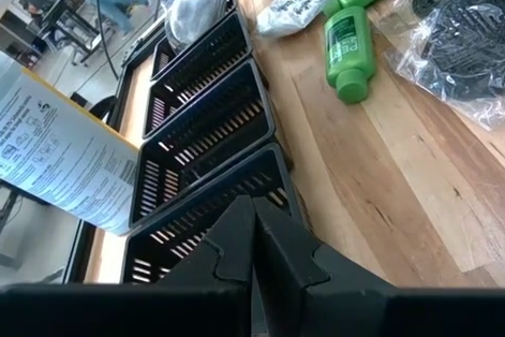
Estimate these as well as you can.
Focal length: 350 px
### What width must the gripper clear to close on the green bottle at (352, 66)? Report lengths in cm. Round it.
My estimate is 4 cm.

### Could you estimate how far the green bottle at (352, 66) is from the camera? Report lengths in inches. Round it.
It's 11 in away.

